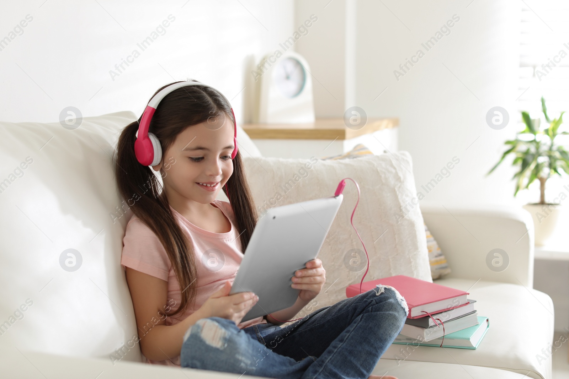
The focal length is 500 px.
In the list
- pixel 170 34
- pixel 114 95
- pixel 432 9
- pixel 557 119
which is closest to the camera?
pixel 114 95

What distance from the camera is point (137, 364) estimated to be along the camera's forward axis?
0.60 metres

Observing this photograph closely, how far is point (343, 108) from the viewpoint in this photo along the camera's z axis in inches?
116

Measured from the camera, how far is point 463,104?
308 centimetres

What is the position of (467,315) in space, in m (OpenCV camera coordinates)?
(0.40, 0.28, 1.11)

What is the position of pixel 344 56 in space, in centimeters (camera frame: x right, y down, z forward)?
(34, -76, 287)

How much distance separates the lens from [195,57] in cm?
184

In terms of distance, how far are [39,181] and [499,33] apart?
9.64 feet

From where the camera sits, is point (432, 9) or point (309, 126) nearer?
point (309, 126)

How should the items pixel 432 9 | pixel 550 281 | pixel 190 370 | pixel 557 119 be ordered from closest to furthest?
pixel 190 370 → pixel 550 281 → pixel 557 119 → pixel 432 9

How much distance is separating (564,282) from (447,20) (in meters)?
1.70

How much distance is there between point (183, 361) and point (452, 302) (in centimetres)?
66

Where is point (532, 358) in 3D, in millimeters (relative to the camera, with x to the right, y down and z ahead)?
(510, 349, 1032)

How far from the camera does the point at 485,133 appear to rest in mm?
3074

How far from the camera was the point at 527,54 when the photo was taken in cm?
299

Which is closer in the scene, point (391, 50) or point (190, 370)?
point (190, 370)

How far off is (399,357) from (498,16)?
2.57 metres

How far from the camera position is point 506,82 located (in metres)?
3.03

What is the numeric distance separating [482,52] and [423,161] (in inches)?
28.8

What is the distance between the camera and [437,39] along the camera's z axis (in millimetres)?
3047

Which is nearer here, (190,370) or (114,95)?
(190,370)

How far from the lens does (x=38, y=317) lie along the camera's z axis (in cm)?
65

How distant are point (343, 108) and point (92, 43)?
6.08 ft
